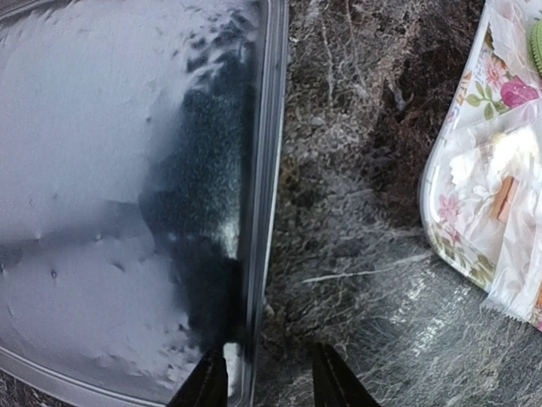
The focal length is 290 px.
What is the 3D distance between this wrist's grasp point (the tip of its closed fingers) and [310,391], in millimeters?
27

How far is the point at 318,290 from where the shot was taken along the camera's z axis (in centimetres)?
9.4

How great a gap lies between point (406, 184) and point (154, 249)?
3.40 inches

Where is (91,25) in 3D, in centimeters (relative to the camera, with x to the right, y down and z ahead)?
(-6.5, -6.7, 8.1)

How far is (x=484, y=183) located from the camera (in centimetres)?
8.0

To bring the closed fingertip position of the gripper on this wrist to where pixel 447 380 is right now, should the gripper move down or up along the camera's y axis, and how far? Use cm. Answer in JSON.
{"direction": "down", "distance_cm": 2.7}

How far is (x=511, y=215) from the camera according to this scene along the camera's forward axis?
3.11 inches

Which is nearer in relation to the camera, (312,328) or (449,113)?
(449,113)

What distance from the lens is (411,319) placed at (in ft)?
0.310

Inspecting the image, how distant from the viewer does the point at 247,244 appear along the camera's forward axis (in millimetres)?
90

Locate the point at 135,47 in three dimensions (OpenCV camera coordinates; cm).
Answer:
(-4.3, -5.3, 8.2)

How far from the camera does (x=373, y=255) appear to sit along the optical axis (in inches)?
3.62

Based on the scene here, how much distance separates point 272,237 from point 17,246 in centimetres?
10.6

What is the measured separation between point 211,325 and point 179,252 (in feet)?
0.092

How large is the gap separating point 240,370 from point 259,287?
0.035 meters

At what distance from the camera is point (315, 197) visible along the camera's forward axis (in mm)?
90

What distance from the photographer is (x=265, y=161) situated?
0.287 ft

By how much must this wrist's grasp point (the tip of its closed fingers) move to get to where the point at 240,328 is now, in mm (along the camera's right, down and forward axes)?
(-11, -11, 1)

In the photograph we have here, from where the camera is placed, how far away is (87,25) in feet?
0.265

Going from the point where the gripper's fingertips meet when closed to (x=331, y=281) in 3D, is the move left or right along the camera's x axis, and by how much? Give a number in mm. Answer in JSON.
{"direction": "right", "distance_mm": 20}

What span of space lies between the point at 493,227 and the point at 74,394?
0.641 feet

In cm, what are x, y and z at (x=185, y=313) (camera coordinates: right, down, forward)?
(-2.7, 3.7, 9.3)

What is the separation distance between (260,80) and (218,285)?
66mm

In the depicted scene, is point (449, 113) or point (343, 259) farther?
point (343, 259)
